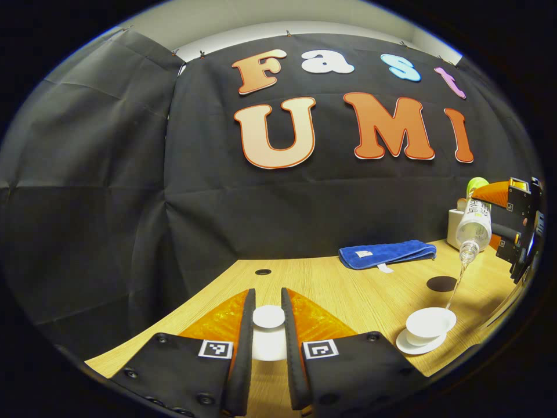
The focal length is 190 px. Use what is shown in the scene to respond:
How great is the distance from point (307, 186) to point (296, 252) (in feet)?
1.010

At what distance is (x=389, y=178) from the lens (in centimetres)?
60.6

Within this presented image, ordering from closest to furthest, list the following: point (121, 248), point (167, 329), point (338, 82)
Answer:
point (167, 329) → point (121, 248) → point (338, 82)

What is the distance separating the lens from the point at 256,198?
2.374ft

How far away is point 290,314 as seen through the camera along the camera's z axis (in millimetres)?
102

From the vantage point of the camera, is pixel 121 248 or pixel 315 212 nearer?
pixel 121 248

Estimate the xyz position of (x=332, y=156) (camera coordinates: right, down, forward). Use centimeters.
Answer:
(20.0, -21.9, 64.2)

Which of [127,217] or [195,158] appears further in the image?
[195,158]

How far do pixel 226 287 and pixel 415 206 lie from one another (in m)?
0.763

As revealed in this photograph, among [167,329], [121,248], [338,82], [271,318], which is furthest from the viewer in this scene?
[338,82]

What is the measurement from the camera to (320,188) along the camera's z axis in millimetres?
673

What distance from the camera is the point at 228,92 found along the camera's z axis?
0.670 meters

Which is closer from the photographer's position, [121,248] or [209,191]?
[121,248]

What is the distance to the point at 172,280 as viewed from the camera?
2.001 ft

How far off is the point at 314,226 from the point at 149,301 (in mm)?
689

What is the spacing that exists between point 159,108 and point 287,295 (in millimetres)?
890

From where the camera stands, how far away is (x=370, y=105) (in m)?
0.559

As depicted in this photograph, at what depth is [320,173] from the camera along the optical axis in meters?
0.663

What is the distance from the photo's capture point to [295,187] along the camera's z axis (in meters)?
0.691

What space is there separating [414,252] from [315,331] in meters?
0.629

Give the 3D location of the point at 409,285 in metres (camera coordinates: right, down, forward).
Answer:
(0.350, 0.223, 0.360)

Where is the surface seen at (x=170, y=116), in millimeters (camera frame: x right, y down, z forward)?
(-486, -488, 646)

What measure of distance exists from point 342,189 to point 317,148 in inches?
7.66
